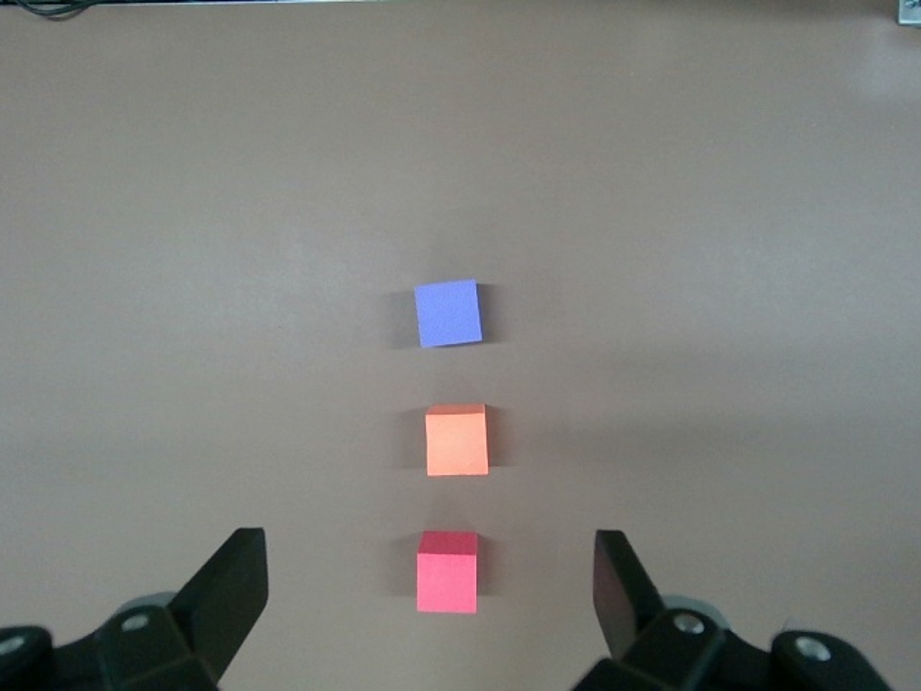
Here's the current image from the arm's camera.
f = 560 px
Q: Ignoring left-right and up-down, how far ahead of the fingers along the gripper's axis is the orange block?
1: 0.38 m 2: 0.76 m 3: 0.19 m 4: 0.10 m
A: 1
